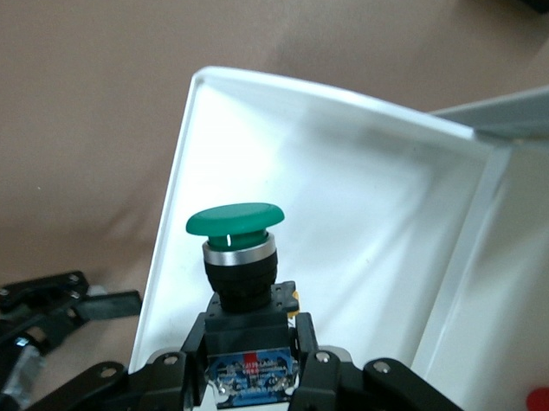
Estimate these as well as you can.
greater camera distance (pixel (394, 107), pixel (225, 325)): Pixel (394, 107).
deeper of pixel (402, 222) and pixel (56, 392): Pixel (402, 222).
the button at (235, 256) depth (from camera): 12.4cm.
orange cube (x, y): Orange cube not found.
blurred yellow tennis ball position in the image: No blurred yellow tennis ball visible.
